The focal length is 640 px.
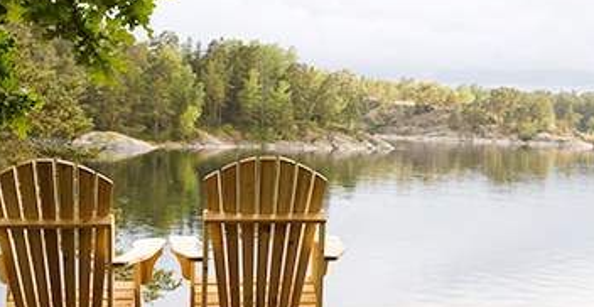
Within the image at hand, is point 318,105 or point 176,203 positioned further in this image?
point 318,105

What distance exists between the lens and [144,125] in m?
61.1

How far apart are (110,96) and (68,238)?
5520 centimetres

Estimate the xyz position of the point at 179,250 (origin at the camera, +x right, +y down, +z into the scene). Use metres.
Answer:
(-0.65, 0.54, 3.71)

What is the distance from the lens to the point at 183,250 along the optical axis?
12.1 ft

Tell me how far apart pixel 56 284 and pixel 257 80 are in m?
66.6

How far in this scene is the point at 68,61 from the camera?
48121mm

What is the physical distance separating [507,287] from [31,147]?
36.9 feet

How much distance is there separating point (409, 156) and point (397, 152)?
20.8ft

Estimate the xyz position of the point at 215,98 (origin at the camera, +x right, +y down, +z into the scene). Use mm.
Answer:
(-8126, -5577, 66323)

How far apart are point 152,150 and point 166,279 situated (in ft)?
153

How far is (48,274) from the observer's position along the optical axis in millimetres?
3365

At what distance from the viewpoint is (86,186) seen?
3.19m

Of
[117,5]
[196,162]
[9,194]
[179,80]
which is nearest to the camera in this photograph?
[117,5]

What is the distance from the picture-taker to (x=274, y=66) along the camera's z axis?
242 ft

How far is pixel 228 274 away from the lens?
3386mm

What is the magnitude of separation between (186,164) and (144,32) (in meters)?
40.4

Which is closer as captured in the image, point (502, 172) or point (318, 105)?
point (502, 172)

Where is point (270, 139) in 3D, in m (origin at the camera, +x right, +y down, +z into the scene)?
(-2.55, -1.48, 66.25)

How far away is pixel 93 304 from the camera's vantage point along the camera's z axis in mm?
3368

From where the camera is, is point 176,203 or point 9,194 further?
point 176,203

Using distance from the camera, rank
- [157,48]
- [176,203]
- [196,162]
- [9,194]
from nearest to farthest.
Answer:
[9,194] < [176,203] < [196,162] < [157,48]

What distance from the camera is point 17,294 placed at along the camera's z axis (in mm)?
3322
